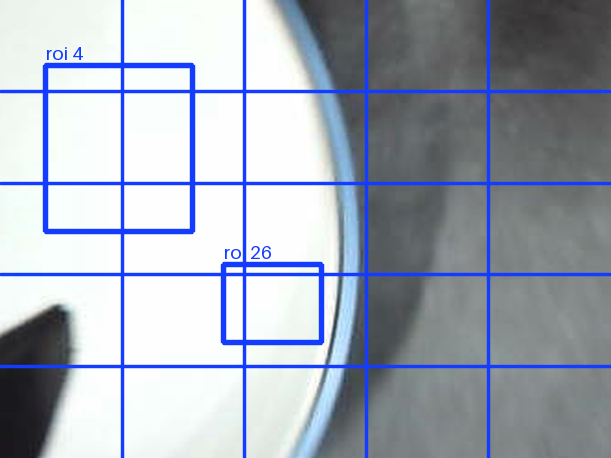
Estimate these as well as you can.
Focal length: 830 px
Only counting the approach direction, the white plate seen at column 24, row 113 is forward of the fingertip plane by 8.3 cm.
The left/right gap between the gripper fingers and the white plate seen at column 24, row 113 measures 7.9 cm left.
